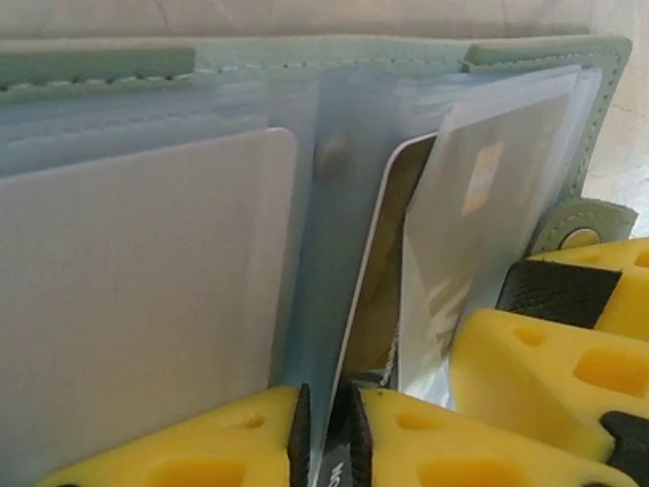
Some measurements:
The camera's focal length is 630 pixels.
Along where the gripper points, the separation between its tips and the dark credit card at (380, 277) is 0.7 cm.
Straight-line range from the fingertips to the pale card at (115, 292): 4.3 cm.
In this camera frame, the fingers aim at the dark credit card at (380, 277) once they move up.
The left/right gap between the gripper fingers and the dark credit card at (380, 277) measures 0.7 cm right.
